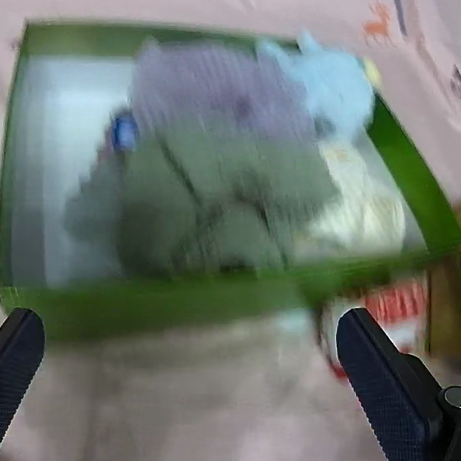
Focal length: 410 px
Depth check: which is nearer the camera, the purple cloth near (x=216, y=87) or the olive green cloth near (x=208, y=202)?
olive green cloth
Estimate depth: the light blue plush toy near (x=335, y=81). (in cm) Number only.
25.6
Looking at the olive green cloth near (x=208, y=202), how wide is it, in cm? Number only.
5.7
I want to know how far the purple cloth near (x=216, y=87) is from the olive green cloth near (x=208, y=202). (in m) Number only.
0.064
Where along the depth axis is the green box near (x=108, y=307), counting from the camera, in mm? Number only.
164
